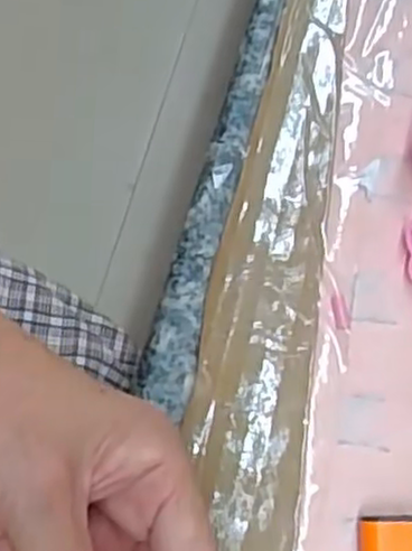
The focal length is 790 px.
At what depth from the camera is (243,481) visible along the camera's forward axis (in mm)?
281

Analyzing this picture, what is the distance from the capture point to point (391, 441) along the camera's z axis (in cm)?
28.7

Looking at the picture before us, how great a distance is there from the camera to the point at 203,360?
292 millimetres

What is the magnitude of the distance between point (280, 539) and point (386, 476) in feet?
0.14

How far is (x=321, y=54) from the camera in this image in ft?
1.06

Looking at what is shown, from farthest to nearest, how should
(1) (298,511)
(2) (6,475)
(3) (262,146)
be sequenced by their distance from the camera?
(3) (262,146) → (1) (298,511) → (2) (6,475)

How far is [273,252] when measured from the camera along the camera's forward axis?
0.30 m

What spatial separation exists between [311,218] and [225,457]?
9.6 cm

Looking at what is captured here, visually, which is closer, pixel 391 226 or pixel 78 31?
pixel 391 226

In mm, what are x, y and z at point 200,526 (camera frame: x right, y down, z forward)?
(-1, 72, 228)

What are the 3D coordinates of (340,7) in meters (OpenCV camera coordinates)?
(0.056, -0.112, 0.326)

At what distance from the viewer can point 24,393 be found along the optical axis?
21.7 cm

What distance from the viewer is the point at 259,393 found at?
11.32 inches

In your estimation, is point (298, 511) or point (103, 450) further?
point (298, 511)

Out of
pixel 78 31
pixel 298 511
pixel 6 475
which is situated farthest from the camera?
pixel 78 31

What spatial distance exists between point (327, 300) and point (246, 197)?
0.05 meters

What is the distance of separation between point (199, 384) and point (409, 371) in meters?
0.08

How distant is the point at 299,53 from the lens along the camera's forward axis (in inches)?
12.64

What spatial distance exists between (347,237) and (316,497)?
0.10 m

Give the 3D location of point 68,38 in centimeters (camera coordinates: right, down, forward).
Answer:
(-25.4, -43.8, 145.5)

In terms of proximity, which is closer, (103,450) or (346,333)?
(103,450)

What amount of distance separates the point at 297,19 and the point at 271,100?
0.122 ft

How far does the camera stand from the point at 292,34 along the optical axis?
32.3cm
